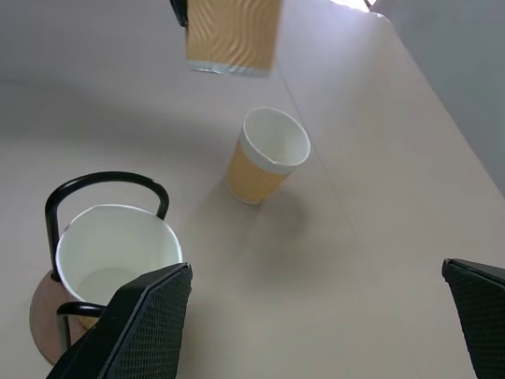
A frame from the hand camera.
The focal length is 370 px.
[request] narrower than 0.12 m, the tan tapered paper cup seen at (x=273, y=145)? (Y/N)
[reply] Y
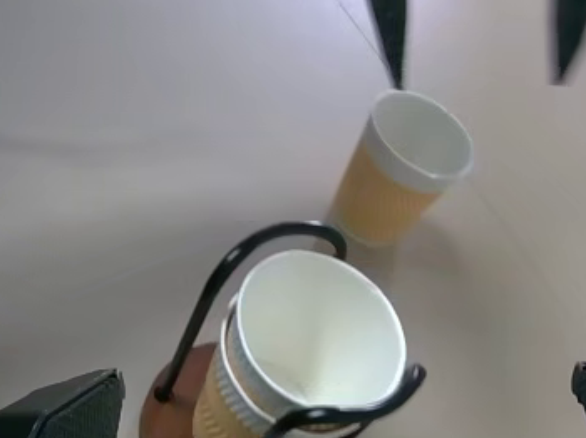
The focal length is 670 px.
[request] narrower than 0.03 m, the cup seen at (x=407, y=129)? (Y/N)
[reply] N
